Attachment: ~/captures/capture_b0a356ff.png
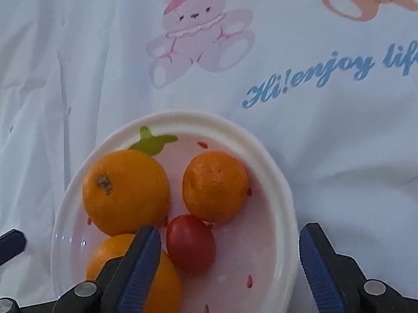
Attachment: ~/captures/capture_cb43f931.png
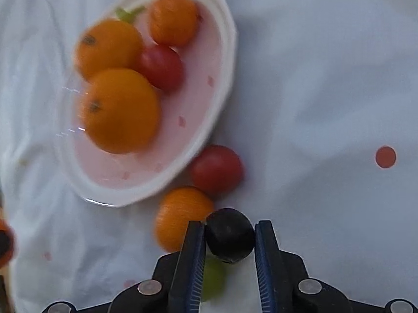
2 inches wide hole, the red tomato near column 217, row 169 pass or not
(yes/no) Yes
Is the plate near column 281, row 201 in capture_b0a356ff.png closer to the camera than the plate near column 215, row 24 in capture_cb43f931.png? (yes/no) Yes
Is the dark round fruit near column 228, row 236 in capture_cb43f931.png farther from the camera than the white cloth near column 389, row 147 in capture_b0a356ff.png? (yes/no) No
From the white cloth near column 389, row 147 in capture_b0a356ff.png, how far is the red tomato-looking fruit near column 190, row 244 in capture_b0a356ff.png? Around 5.1 inches
